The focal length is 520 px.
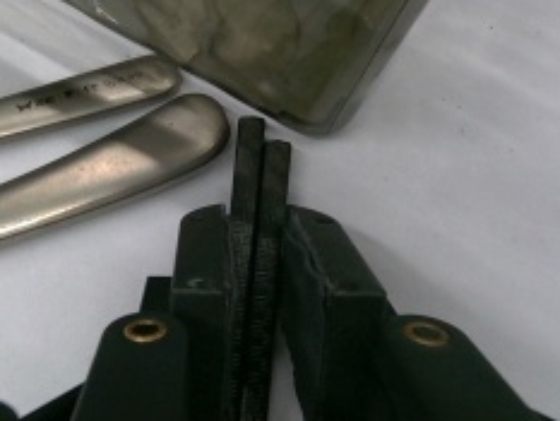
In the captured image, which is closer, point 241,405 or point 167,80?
point 241,405

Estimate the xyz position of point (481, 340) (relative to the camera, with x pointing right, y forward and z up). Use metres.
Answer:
(0.041, 0.116, -0.027)

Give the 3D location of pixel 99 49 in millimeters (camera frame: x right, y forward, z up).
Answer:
(-44, 123, 40)

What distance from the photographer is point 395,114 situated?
13.1 cm

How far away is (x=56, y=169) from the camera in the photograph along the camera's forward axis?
0.353ft

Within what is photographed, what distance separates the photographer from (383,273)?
11.7 centimetres

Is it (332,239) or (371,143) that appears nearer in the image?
(332,239)

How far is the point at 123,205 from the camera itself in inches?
4.41

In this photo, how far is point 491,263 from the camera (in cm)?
12.2

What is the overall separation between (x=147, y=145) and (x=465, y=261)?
74 mm

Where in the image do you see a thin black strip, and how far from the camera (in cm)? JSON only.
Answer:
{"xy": [260, 270], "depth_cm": 9.2}

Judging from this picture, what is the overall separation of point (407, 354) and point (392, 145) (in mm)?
71

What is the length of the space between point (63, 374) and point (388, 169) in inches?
3.30

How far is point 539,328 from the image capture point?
0.388 ft

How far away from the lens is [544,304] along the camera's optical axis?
12.0 centimetres

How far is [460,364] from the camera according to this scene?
6.4cm

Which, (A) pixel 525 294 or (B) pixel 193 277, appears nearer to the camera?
(B) pixel 193 277

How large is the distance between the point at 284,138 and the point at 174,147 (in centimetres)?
2.7
